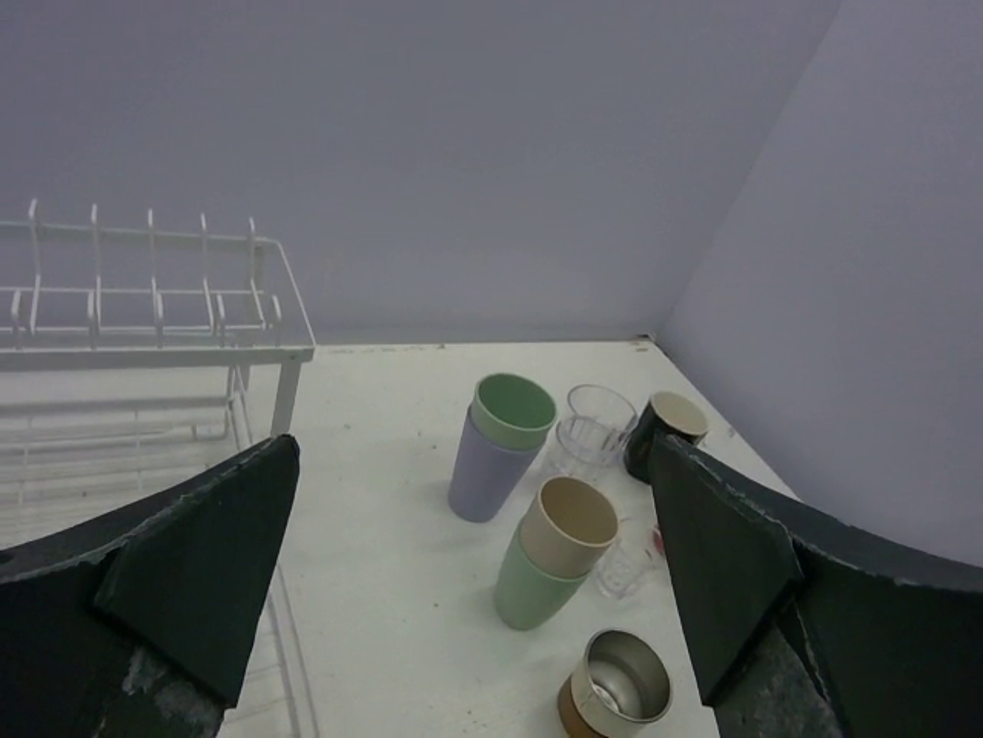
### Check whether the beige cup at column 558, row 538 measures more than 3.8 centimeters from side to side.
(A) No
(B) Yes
B

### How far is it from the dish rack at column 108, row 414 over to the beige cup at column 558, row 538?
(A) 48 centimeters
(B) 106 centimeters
A

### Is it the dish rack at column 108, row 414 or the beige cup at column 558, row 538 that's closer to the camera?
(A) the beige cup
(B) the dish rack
A

